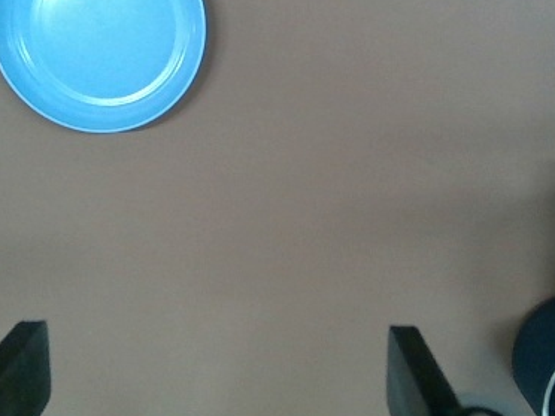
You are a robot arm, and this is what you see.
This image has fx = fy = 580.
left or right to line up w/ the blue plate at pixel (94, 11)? Left, judging by the image.
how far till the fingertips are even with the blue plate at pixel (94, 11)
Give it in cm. Roughly 39.9 cm.
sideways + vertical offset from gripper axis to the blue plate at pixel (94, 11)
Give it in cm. Move the gripper 14.3 cm left and 12.6 cm up.
